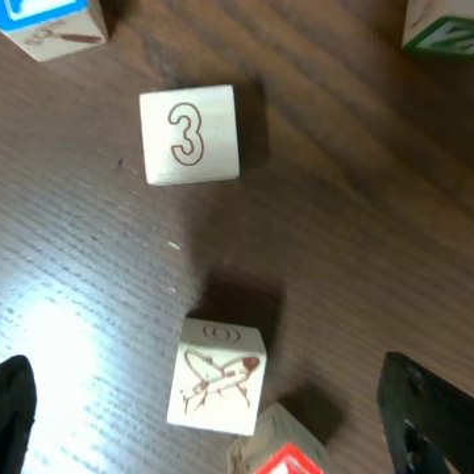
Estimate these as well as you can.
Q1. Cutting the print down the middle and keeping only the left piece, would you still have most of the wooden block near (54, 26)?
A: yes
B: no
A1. A: yes

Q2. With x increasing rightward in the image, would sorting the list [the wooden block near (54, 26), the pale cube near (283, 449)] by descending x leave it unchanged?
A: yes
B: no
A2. B: no

